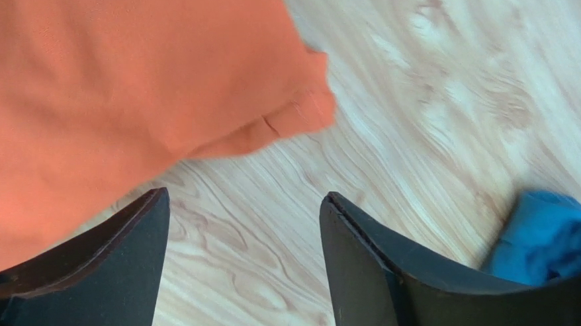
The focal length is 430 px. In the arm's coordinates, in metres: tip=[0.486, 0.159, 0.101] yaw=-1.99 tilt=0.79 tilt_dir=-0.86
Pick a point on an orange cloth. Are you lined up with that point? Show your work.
Orange cloth: pixel (66, 52)
Going straight down, the gripper lands at: (187, 162)
Offset right in the picture: about -0.053 m
Offset up in the picture: about 0.054 m
Picture right, in the arm's axes = (cos(yaw), sin(yaw)) = (cos(-1.99), sin(-1.99)) = (-0.407, -0.913)
Picture up, in the arm's axes = (-sin(yaw), cos(yaw)) = (0.913, -0.407)
Move = offset right * picture right + offset up * picture up = -0.053 * (-0.407, -0.913) + 0.054 * (0.913, -0.407) = (0.071, 0.026) m
Target = tip + move = (0.486, 0.159) + (0.071, 0.026) = (0.557, 0.185) m
Distance to move = sqrt(0.071^2 + 0.026^2) = 0.076 m
Lined up (within 0.02 m)? 0.076 >= 0.02, so no
